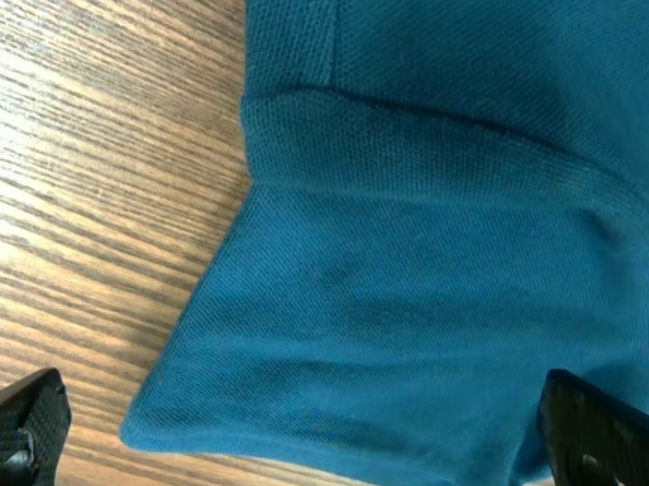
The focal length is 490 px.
**Question:** Would the hand remain short of the sleeve at (397, 311) following a 3 centimetres forward move along its axis?
[a] Yes
[b] No
**Answer:** [a]

**Question:** Sideways distance, fingertips to the sleeve at (397, 311)?
[a] left: 2.9 centimetres
[b] right: 2.9 centimetres
**Answer:** [b]

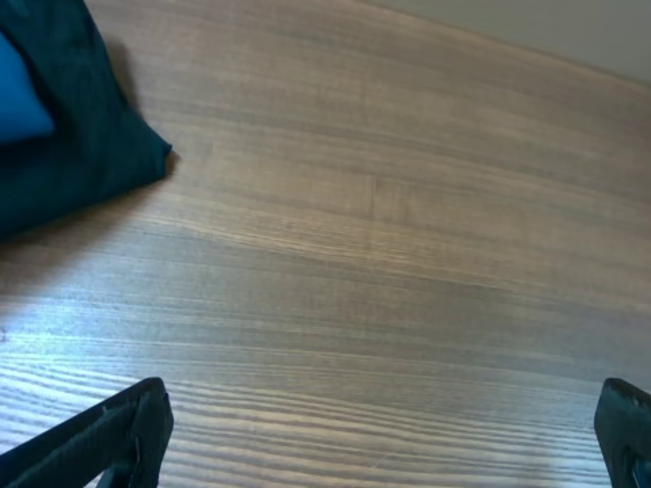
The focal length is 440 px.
**Question:** Would the hand remain short of the black cloth at (102, 143) following a 10 centimetres forward move along its axis?
[a] No
[b] Yes
**Answer:** [b]

**Question:** Sideways distance, fingertips to the black cloth at (102, 143)?
[a] left: 22.3 centimetres
[b] right: 22.3 centimetres
**Answer:** [a]

